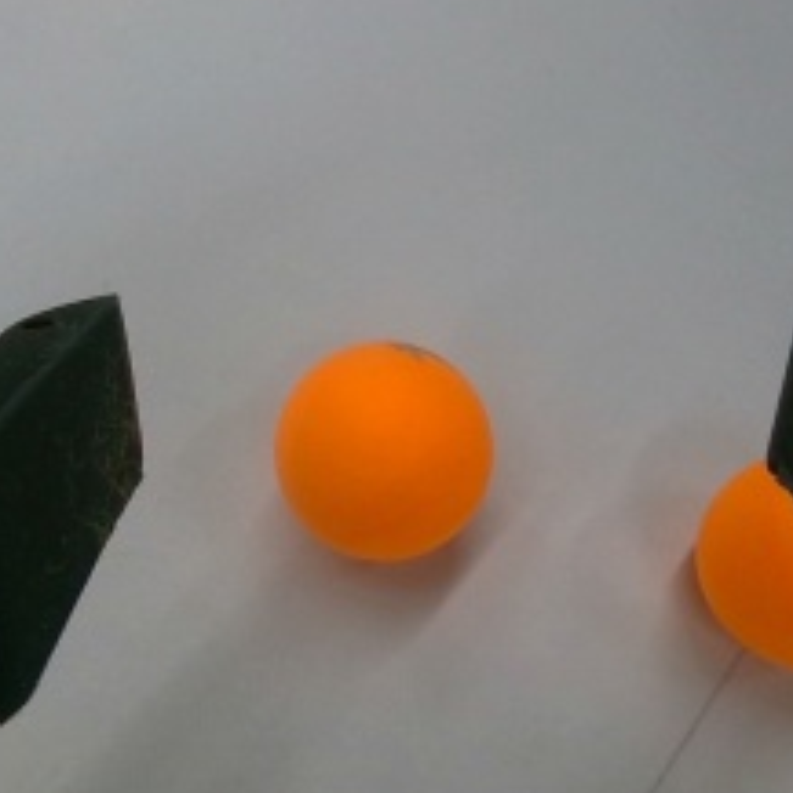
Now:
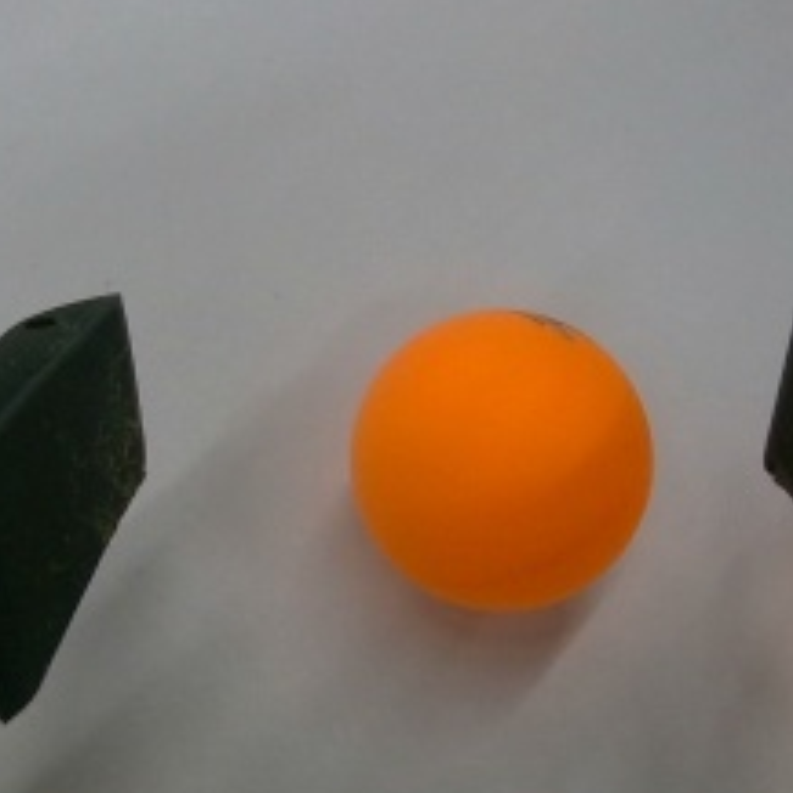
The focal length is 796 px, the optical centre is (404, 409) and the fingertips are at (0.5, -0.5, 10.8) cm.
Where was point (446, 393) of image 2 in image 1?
[337, 405]
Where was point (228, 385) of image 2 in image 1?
[190, 410]
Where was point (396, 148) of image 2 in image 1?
[323, 218]
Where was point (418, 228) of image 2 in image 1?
[340, 282]
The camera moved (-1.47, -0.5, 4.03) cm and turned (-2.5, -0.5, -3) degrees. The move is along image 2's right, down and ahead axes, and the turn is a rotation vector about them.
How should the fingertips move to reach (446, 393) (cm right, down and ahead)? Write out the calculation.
In image 1: (337, 405)
Lens distortion: small
Without the rotation = (337, 405) rotated by (2.5, 0.5, 3) degrees = (345, 367)
Shift in x = 345 - 446 = -101 px
Pixels from centre = 345 - 404 = -59 px
Depth = (focal length · move right - pixels from centre · move ahead) / shift = (796 · (-1.47) - (-59) · 4.03) / (-101) = (-1170.12 - (-237.77)) / (-101) = -932.35 / (-101) = 9.2 cm
Right of the camera = (x - centre x) · depth / focal length = (446 - 404) · 9.2 / 796 = 0.5 cm
Down from the camera = (y - centre y) · depth / focal length = (393 - 409) · 9.2 / 796 = -0.2 cm
Offset = (right, down, depth) - fingertips = (0.5, -0.2, 9.2) - (0.5, -0.5, 10.8) = (0.0, 0.3, -1.6) cm
Between the fingers? yes
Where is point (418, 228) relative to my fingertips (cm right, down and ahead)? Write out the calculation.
In image 1: (340, 282)
Lens distortion: small
Without the rotation = (340, 282) rotated by (2.5, 0.5, 3) degrees = (354, 243)
Shift in x = 354 - 418 = -64 px
Pixels from centre = 354 - 404 = -50 px
Depth = (focal length · move right - pixels from centre · move ahead) / shift = (796 · (-1.47) - (-50) · 4.03) / (-64) = (-1170.12 - (-201.5)) / (-64) = -968.62 / (-64) = 15.1 cm
Right of the camera = (x - centre x) · depth / focal length = (418 - 404) · 15.1 / 796 = 0.3 cm
Down from the camera = (y - centre y) · depth / focal length = (228 - 409) · 15.1 / 796 = -3.4 cm
Offset = (right, down, depth) - fingertips = (0.3, -3.4, 15.1) - (0.5, -0.5, 10.8) = (-0.2, -2.9, 4.3) cm
Between the fingers? no
